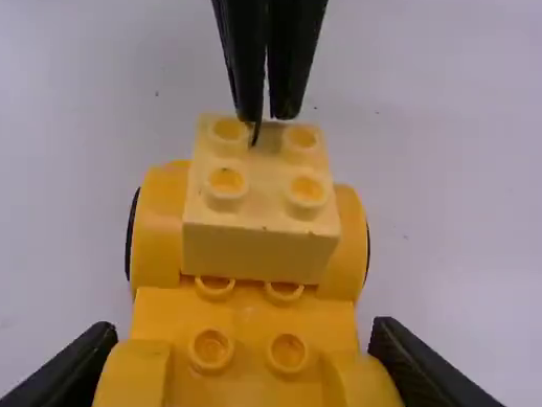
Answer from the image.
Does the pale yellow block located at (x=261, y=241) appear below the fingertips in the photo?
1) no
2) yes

1)

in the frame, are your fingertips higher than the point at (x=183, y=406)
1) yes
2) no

1)

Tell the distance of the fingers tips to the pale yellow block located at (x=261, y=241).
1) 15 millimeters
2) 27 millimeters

2)

